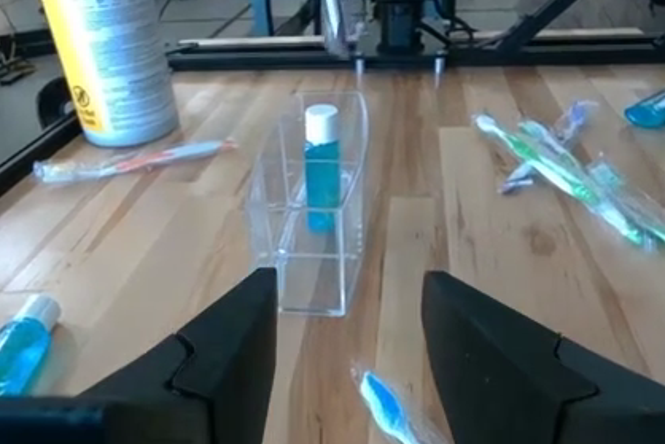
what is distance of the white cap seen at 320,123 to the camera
35.9 cm or so.
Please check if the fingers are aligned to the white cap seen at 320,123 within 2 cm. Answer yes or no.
yes
